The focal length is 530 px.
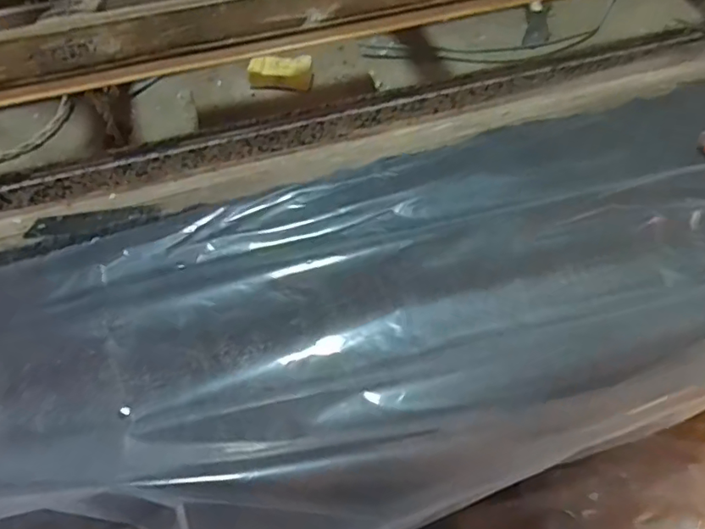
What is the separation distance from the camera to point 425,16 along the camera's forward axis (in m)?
0.374

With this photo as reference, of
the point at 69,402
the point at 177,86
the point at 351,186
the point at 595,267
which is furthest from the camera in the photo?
the point at 177,86

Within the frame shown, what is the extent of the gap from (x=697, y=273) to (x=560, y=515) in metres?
0.473

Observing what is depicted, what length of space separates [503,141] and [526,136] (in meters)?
0.019

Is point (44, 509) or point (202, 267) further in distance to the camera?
point (202, 267)

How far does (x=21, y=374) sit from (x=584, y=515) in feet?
2.234

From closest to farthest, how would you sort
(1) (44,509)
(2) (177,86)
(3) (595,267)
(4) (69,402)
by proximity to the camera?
(1) (44,509)
(4) (69,402)
(3) (595,267)
(2) (177,86)

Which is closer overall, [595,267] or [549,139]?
[595,267]

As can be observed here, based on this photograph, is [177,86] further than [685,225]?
Yes

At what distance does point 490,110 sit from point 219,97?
8.79 inches

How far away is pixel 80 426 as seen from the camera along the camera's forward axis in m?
0.316

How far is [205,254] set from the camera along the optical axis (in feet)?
1.229

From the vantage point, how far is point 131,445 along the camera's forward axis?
1.011ft

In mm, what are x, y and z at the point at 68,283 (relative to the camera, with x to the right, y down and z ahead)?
(-194, 13, 362)

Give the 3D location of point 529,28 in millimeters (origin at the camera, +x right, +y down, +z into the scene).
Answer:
(166, -221, 498)

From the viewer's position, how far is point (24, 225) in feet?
1.302

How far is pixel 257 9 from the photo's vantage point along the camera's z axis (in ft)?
1.098

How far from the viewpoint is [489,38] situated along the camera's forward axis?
491 mm

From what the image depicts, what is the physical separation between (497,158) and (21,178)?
35.8cm

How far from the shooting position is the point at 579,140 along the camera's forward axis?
1.372ft

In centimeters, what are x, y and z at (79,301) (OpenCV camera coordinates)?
(-18.2, 2.5, 35.5)

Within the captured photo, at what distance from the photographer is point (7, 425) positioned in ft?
1.045

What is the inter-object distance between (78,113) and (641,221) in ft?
1.493
